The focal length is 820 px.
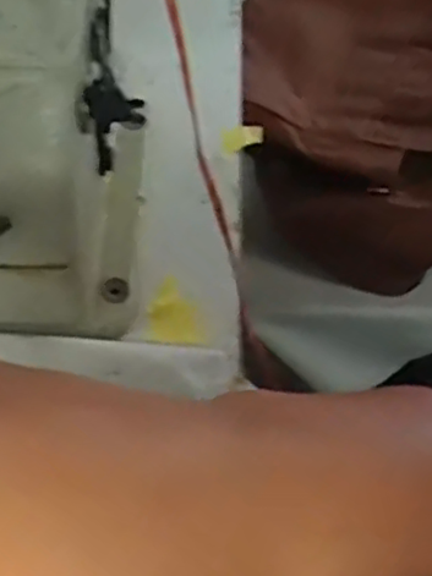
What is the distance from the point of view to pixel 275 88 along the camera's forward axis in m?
0.687

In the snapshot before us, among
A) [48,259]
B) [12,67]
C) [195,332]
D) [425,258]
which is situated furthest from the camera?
[425,258]

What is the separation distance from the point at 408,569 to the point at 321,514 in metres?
0.025

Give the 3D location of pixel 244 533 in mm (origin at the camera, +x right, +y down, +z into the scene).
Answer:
(5, 50, 172)

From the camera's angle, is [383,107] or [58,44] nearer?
[58,44]

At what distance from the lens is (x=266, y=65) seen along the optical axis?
692mm

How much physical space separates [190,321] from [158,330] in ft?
0.065

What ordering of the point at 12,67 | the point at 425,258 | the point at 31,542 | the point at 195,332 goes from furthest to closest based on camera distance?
the point at 425,258, the point at 195,332, the point at 12,67, the point at 31,542

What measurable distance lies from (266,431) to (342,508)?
0.92 inches

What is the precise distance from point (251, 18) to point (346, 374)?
0.327m

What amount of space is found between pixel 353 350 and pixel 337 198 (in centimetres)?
13.6

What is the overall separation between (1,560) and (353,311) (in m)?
0.550

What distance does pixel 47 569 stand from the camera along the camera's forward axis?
0.507ft

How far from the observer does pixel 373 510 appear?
0.191 metres

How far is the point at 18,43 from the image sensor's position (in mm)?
284

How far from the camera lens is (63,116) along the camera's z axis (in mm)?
306

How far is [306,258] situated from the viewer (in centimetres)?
68.0

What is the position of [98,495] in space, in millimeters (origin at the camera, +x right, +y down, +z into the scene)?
(-23, 41, 163)

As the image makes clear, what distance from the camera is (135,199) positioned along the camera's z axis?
44.8 centimetres

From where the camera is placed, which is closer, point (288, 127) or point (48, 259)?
point (48, 259)

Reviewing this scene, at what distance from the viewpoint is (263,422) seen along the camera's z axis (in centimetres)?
19.3

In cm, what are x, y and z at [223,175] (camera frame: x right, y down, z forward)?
(0.4, -6.6, 47.4)

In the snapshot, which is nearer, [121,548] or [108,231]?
[121,548]
